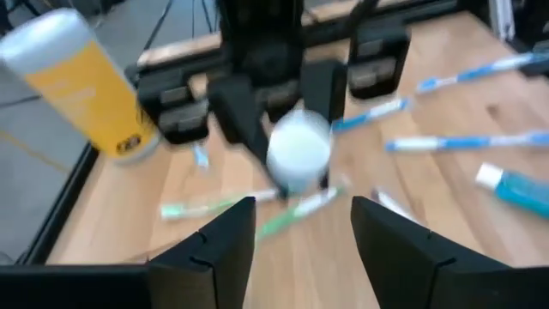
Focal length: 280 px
The approach depth from the fingertips to the small teal tube is about 154 mm.
For the fingertips to be even with the white cap at (491, 172), the arm must advance 176 mm.
